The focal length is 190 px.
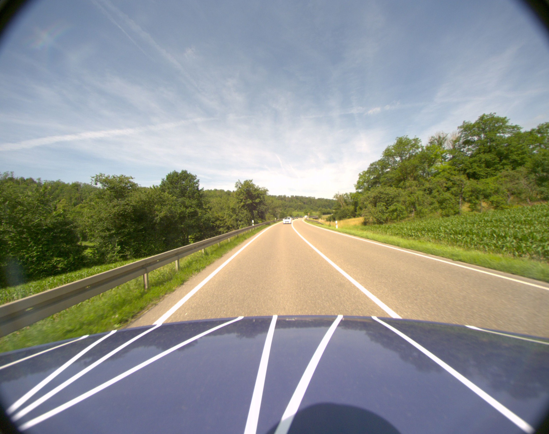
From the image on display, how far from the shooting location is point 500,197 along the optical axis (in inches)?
1089

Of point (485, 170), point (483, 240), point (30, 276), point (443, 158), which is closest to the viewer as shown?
point (483, 240)

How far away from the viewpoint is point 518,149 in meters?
39.0

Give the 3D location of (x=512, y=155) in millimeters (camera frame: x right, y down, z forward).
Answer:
(48281, -12830, 39209)

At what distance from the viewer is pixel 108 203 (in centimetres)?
1902

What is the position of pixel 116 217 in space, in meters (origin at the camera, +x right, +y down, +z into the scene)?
(-15.51, -0.18, 18.84)

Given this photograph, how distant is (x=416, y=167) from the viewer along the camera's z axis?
161 ft

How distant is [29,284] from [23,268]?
1854 millimetres

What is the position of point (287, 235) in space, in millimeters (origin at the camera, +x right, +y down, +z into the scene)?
(1092, 1432, 17228)

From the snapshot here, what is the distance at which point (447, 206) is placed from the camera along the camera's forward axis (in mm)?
29048

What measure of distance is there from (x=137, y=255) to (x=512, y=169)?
68018mm

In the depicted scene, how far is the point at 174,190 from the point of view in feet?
167

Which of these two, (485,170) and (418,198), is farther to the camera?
(485,170)

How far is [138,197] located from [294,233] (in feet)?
54.0

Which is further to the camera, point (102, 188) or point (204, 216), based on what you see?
point (204, 216)

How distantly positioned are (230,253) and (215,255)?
125 centimetres

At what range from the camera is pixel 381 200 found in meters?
37.0

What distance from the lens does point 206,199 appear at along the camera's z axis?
5654cm

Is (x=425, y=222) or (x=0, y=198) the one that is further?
(x=425, y=222)

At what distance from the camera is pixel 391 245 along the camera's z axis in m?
9.85

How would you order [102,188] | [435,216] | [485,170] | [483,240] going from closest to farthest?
[483,240]
[102,188]
[435,216]
[485,170]

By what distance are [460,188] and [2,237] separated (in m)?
49.3

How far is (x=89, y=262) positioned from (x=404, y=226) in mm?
33748
